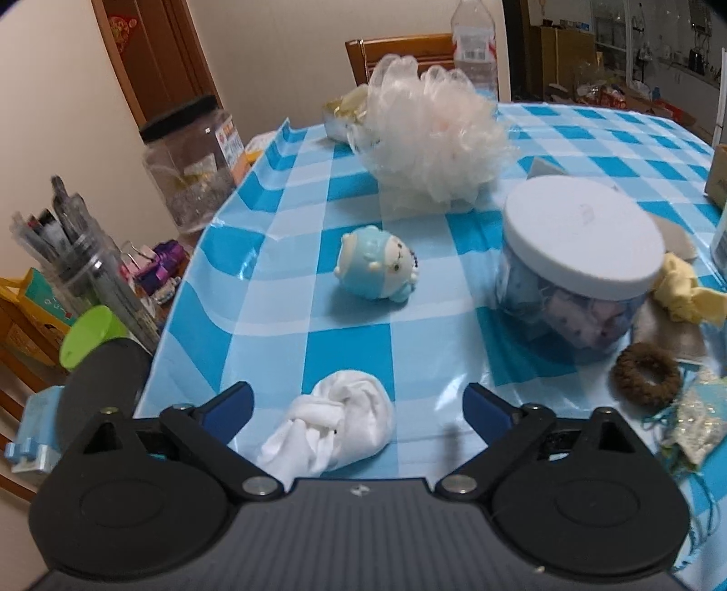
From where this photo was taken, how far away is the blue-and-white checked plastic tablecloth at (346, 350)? 20.9 cm.
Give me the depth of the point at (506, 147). 24.5 cm.
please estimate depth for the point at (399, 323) 21.7 cm.
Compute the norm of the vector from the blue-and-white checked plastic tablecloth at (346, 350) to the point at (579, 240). 14.8 cm.
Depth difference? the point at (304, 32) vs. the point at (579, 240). 128.5 cm.
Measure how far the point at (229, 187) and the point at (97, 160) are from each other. 93.4 cm.
